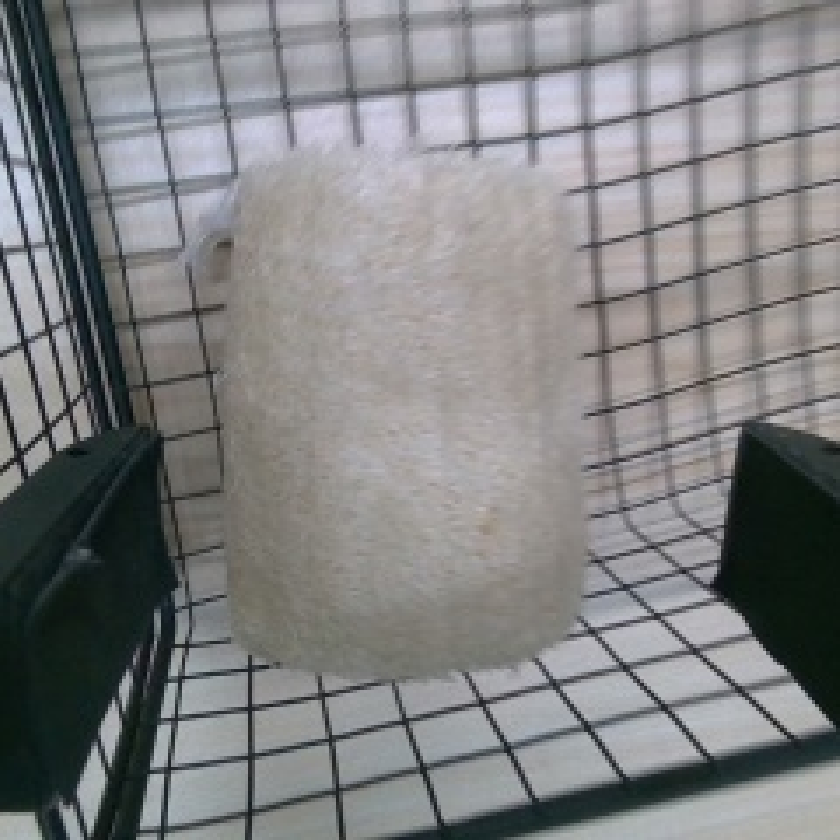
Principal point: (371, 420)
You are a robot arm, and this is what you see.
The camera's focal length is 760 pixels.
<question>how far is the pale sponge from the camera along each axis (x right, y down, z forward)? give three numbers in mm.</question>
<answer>(6, 16, 106)</answer>
